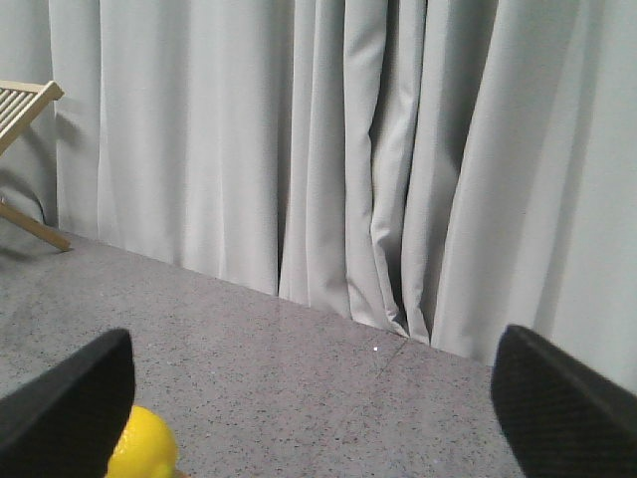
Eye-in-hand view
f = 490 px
Lateral shift needed to align the end effector with the lemon?
Answer:
left 11.1 centimetres
The lemon: how far in front of the fingers, along the direction the hand points?
Answer:
14.6 centimetres
